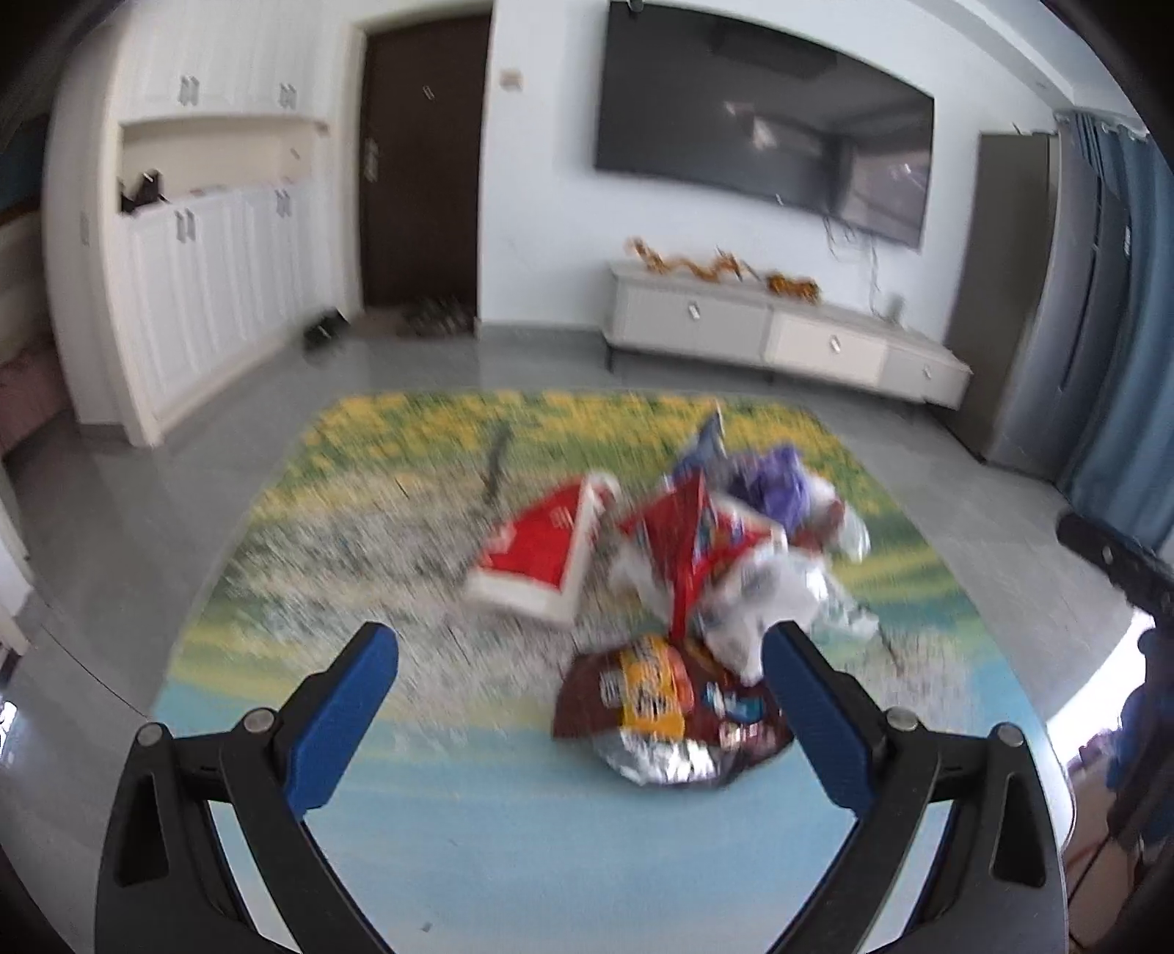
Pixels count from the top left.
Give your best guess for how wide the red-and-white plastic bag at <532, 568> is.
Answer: I'd put it at 0.059 m.
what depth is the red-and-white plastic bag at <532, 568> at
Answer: Close to 0.252 m.
